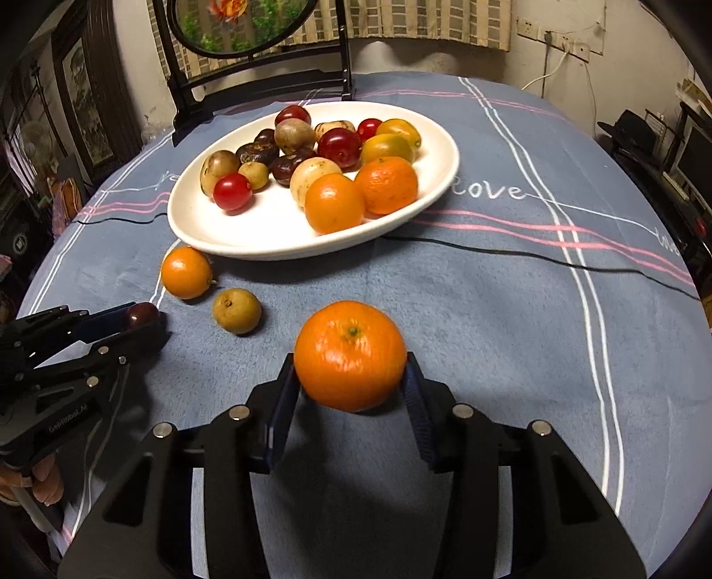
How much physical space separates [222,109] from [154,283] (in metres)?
0.431

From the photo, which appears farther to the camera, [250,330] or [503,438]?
[250,330]

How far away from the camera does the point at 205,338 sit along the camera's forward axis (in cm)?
14.9

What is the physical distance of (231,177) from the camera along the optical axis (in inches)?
7.44

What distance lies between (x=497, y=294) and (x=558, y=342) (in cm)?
4.8

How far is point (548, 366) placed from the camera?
0.115 metres

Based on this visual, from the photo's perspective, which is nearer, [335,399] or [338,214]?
[335,399]

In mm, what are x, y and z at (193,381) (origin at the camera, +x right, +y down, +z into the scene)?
(-91, 52, 132)

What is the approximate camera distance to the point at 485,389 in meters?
0.115

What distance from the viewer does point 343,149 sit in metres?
0.201

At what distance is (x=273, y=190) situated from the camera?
8.63 inches

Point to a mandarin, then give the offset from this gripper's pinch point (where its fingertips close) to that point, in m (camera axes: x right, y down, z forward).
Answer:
(349, 355), offset (-0.002, -0.015, -0.037)

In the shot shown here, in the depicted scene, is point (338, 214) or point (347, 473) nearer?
point (347, 473)

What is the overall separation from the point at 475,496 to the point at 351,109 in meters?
0.344

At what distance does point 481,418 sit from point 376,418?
57 mm

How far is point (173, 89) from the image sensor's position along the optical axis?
33.7 centimetres

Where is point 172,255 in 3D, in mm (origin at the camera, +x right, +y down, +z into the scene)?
(-120, -24, 153)

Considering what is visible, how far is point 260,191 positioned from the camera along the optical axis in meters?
0.221
